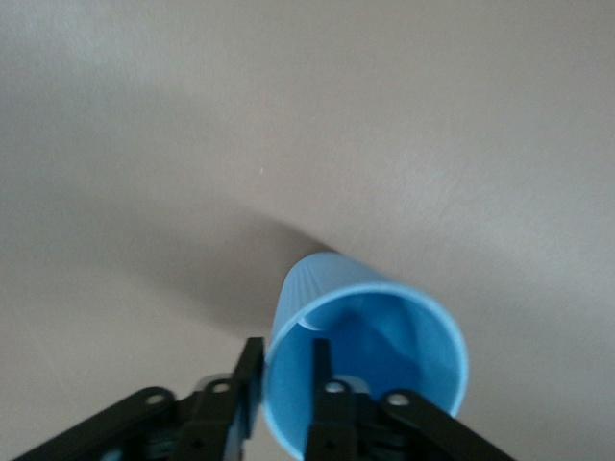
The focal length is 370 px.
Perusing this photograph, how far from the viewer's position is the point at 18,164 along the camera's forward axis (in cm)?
21.0

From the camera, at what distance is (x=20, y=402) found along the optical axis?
0.237m

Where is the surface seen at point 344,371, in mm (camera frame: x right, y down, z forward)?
(18, 73, 198)

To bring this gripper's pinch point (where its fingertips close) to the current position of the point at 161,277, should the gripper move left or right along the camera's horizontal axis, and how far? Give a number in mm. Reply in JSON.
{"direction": "left", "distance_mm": 81}

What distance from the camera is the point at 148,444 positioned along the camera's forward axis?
10.5cm

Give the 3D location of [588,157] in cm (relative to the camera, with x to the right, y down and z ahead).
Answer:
(17.5, -4.8, 23.2)

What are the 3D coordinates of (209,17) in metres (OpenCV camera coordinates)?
(-0.056, -0.119, 0.203)

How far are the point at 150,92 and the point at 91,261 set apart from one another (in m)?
0.106

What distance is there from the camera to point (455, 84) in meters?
0.219

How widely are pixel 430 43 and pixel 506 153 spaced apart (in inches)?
3.19

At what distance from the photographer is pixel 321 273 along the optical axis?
0.576 ft

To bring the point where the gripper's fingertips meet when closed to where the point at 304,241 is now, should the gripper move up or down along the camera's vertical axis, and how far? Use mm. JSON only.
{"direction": "up", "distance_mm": 58}

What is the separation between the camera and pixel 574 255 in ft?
0.803

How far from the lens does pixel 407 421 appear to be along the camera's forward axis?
0.101 meters

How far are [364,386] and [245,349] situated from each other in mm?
50

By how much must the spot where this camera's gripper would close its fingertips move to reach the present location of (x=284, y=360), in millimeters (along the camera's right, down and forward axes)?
(-2, -2, 15)

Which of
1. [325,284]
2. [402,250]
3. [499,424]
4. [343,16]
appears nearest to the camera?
[325,284]

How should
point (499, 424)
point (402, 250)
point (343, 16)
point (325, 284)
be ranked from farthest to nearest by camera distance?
point (499, 424)
point (402, 250)
point (343, 16)
point (325, 284)

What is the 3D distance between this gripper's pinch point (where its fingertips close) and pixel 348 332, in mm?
73

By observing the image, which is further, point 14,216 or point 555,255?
point 555,255

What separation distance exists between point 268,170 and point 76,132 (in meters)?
0.110

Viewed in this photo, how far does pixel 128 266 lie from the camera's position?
22.6cm

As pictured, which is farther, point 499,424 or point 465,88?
point 499,424

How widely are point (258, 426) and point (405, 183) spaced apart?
18.8 centimetres

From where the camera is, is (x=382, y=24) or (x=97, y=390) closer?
(x=382, y=24)

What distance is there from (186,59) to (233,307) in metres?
0.148

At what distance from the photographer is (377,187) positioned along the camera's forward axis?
0.746 feet
